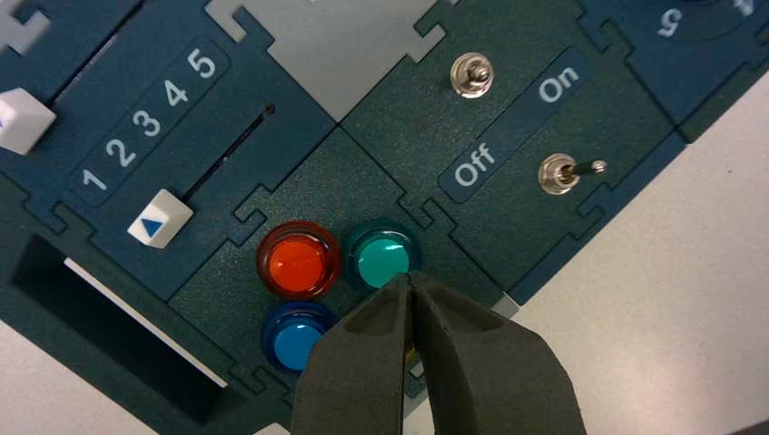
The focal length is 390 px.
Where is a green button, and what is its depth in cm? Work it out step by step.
Location: (383, 257)
Edges: (359, 273), (403, 247)
Span in pixels = √((403 − 359)² + (273 − 247)²) = 51 px
Real span ≈ 2.0 cm
Distance from the camera = focal length × real span ÷ span in pixels = 390 × 2.0 ÷ 51 = 15.3 cm
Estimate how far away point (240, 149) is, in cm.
14.7
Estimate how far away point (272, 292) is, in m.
0.154
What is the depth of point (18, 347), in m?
0.226
